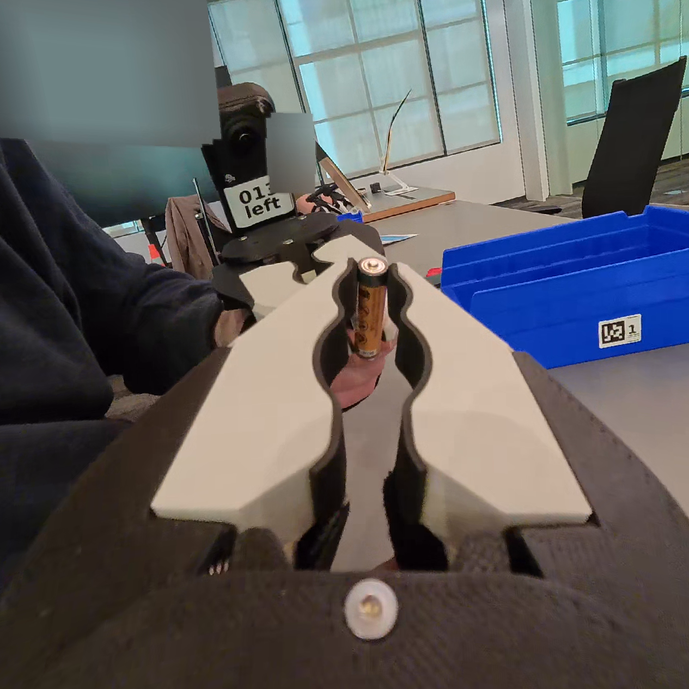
The camera sees the surface at 384,438 at a depth of 0.417 m.
From the lens, the surface at 48,281 is about 0.325 m away.
The depth of the surface at 38,263 is 0.318 m.
Given the surface at 227,415 and the surface at 604,310, the farther one from the lens is the surface at 604,310.
The surface at 244,686 lies at roughly 0.048 m from the camera.
